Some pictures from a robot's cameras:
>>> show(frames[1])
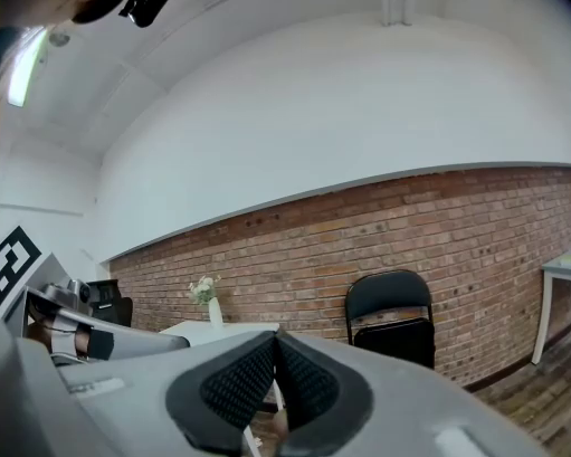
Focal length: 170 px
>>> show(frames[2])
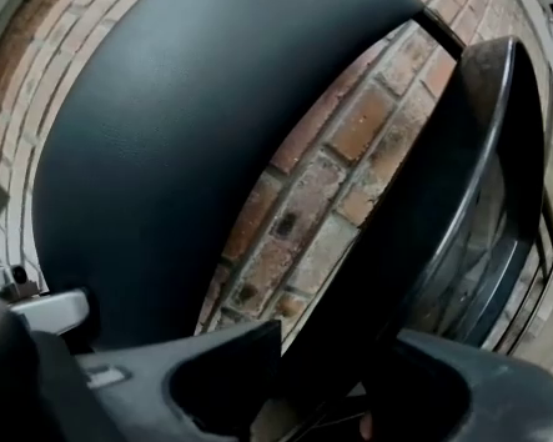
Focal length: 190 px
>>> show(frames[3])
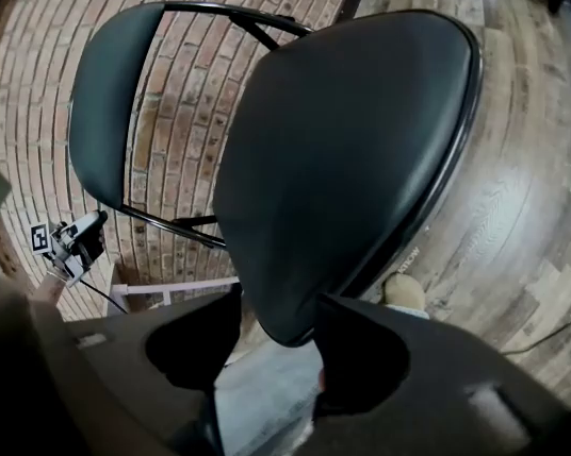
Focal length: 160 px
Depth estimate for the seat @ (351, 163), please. approx. 10.7 cm
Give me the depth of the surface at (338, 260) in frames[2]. approx. 24.8 cm
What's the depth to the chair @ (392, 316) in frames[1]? approx. 74.3 cm
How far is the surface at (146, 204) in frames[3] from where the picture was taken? approx. 47.5 cm
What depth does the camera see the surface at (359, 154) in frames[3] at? approx. 10.4 cm
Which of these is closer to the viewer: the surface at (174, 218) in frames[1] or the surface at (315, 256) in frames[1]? the surface at (315, 256) in frames[1]
